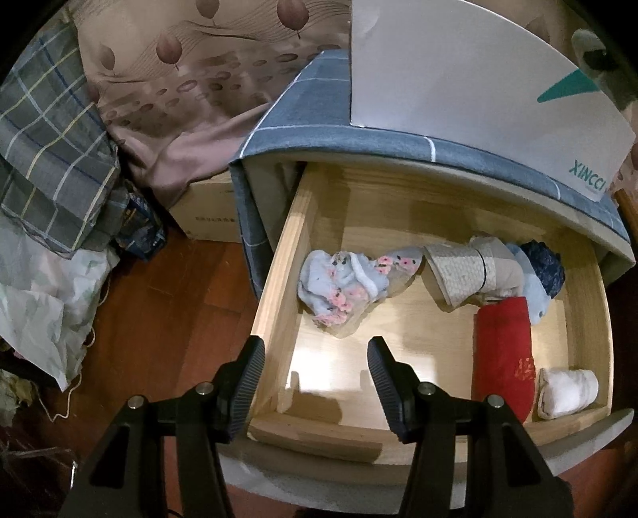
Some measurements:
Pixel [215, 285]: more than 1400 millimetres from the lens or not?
no
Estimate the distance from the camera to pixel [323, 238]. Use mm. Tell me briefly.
Roughly 268 millimetres.
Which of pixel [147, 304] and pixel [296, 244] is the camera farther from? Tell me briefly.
Pixel [147, 304].
